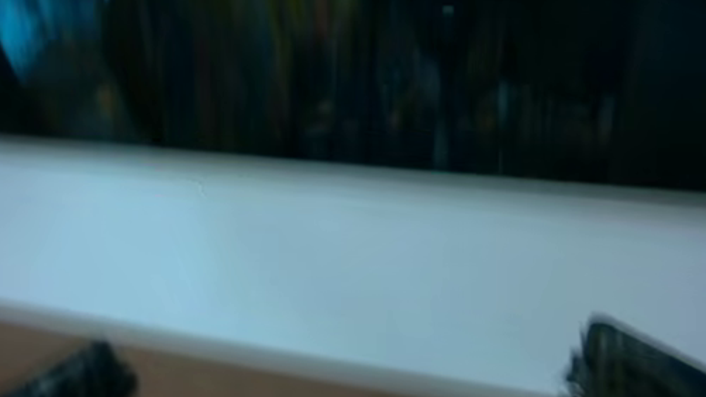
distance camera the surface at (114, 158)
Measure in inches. 33.4in
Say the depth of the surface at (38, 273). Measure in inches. 37.7in
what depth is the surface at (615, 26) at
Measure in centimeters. 64.8cm
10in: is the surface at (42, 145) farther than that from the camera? yep
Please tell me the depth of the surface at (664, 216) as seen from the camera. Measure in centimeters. 67.4cm
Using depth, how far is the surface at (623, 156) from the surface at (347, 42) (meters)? 0.454m
